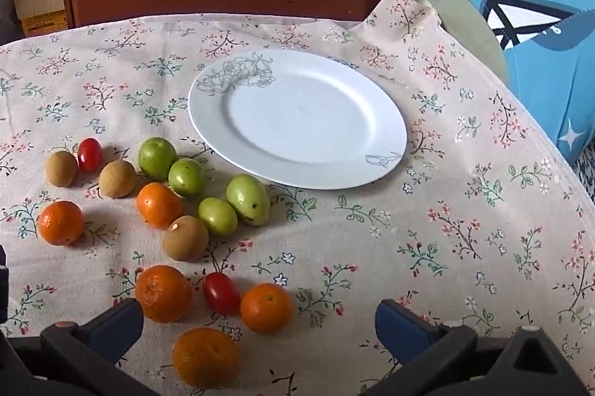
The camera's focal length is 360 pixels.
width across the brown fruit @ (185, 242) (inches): 1.1
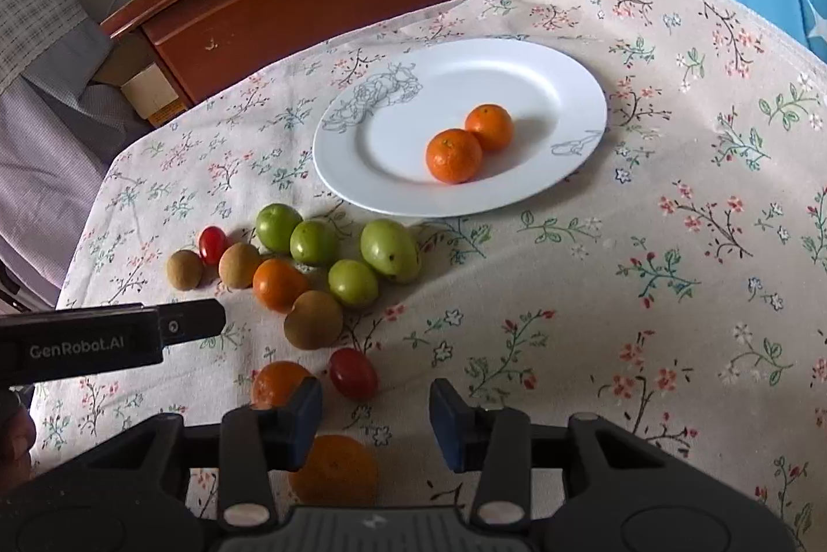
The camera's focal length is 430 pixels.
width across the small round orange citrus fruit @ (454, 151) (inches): 1.3
